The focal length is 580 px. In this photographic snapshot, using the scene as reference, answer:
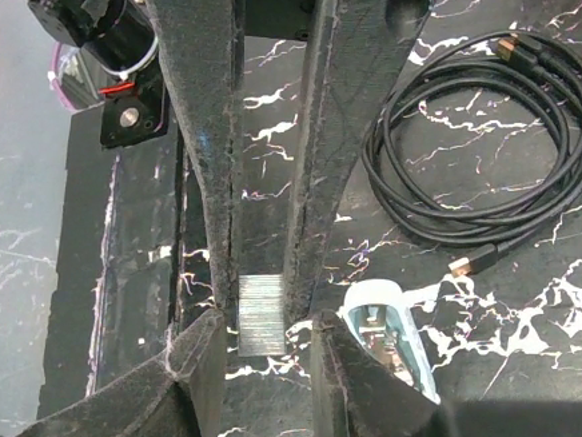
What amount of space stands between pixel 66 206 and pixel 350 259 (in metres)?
0.285

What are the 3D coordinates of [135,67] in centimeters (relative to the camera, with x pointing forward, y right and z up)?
(54.8, -14.4, 13.9)

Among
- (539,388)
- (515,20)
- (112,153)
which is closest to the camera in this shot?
(539,388)

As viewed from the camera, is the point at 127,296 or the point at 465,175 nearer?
the point at 465,175

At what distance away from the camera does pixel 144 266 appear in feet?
1.555

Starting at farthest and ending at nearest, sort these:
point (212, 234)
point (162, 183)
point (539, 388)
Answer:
1. point (162, 183)
2. point (539, 388)
3. point (212, 234)

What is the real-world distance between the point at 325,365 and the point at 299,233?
34 millimetres

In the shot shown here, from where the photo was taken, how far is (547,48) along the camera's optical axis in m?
0.407

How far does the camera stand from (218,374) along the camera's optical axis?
14.3 centimetres

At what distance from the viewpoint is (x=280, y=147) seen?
46.7cm

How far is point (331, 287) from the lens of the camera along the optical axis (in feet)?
1.317

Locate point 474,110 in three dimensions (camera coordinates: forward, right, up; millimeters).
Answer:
(415, 130, 76)

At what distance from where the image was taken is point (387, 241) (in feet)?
1.311

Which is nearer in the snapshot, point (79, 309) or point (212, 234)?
point (212, 234)

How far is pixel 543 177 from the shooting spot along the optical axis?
1.233ft

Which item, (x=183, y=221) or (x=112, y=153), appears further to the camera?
(x=112, y=153)

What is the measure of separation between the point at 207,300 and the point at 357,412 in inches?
14.48

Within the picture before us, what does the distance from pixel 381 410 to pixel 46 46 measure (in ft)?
2.231

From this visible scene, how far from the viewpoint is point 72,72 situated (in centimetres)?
60.8

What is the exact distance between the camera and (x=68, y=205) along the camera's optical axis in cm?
53.7

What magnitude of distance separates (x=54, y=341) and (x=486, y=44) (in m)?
0.414

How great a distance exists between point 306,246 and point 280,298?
1.9 centimetres

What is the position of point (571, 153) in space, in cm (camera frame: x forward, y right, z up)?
(35.9, 17.4, 4.0)
